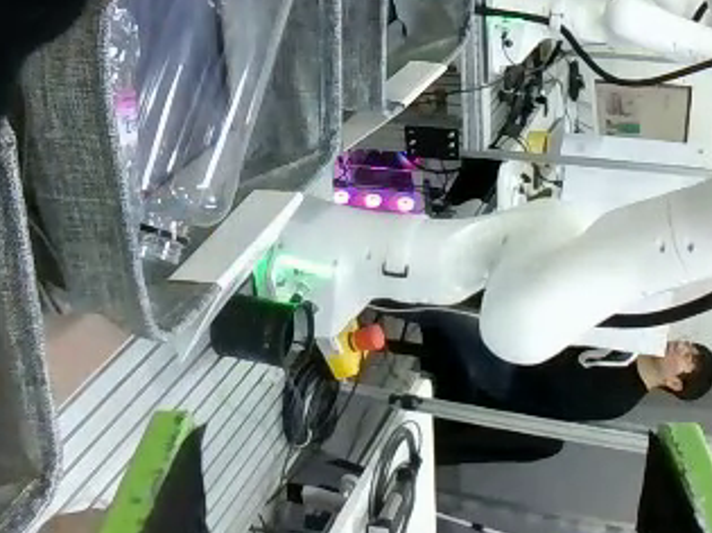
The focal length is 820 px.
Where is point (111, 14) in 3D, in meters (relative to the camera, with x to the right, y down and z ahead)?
(-0.117, -0.119, 0.367)

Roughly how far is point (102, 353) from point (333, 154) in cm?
25.2

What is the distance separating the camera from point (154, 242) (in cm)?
57.1

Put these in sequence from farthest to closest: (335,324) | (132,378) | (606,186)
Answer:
(606,186) > (335,324) > (132,378)

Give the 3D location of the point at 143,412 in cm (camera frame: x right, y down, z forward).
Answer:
(-23.1, 15.9, 86.2)

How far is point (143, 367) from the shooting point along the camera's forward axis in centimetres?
84.9

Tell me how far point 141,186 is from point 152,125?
4.5cm

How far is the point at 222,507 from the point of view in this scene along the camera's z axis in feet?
3.46

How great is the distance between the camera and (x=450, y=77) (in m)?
2.08

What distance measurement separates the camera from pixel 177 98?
595mm

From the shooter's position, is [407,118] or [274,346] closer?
[274,346]

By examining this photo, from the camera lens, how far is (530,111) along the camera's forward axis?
7.638 ft

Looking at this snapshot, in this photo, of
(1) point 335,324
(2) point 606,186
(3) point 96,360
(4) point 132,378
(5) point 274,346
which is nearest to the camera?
(3) point 96,360

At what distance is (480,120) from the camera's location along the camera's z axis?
6.834 feet

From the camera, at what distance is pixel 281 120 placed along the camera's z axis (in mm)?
676

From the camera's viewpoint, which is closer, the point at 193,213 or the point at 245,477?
the point at 193,213

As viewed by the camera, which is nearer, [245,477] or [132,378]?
[132,378]

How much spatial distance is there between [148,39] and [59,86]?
17.9 cm

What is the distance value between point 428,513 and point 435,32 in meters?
1.01

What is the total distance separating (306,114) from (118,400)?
367 mm

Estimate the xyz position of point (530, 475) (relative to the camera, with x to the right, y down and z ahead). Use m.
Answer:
(0.731, 0.886, 3.336)

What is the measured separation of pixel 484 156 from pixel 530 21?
39.3cm

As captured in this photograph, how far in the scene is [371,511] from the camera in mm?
1307
